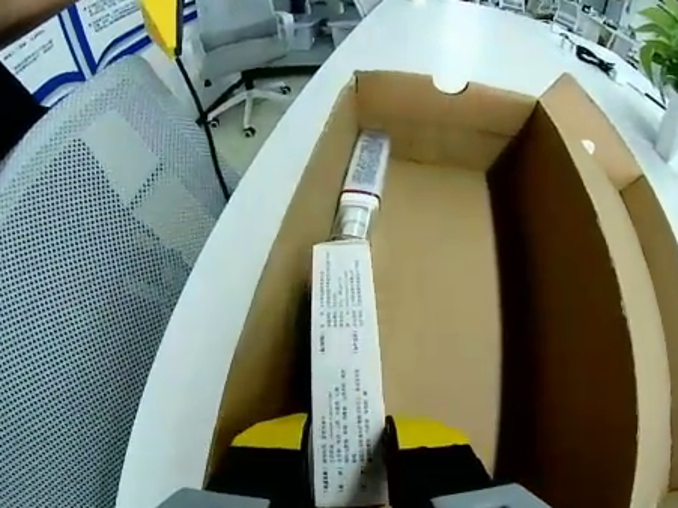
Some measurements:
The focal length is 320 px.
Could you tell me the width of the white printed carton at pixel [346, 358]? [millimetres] 27mm
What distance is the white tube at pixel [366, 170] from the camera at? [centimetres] 23.0cm
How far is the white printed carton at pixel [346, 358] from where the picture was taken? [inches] 4.9in
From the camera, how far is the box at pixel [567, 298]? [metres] 0.148m
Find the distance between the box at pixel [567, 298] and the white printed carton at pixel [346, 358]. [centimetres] 12.7cm
